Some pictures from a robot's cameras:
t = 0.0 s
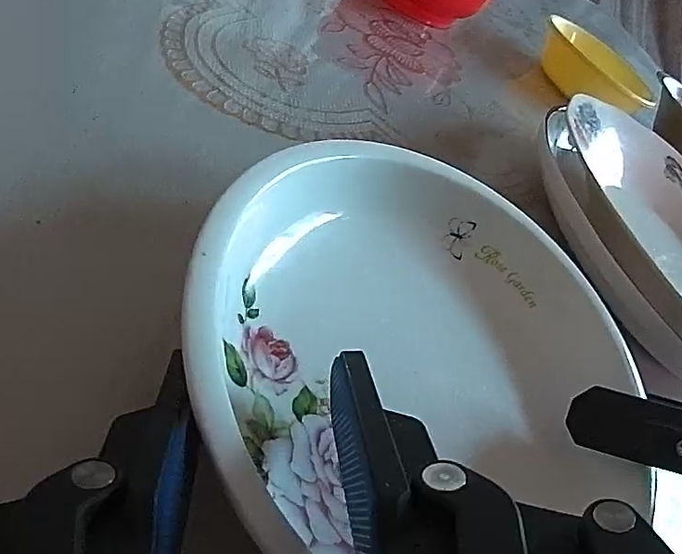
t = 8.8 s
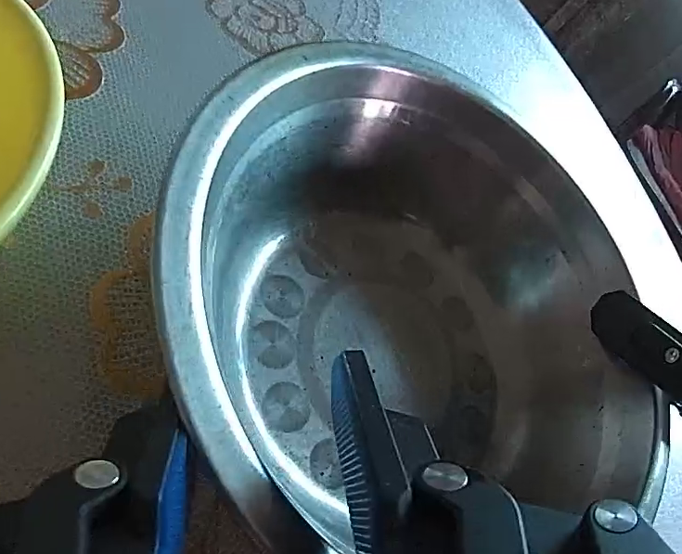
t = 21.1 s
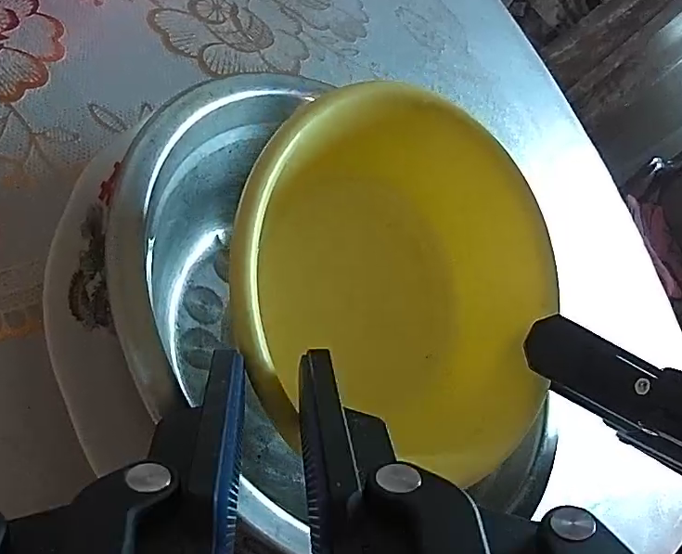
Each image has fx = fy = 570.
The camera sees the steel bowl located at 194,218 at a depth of 17.7 centimeters.
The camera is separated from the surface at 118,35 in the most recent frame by 25.4 centimeters.
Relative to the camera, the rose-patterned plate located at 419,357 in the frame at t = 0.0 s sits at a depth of 17.1 centimeters.
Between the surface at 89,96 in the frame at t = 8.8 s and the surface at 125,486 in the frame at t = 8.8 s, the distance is 14.3 centimeters.
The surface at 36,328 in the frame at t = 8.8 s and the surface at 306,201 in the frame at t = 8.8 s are 9.0 centimeters apart.
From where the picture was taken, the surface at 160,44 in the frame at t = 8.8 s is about 19.7 centimeters away.
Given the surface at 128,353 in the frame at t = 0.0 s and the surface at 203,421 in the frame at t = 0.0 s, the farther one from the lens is the surface at 128,353 in the frame at t = 0.0 s.
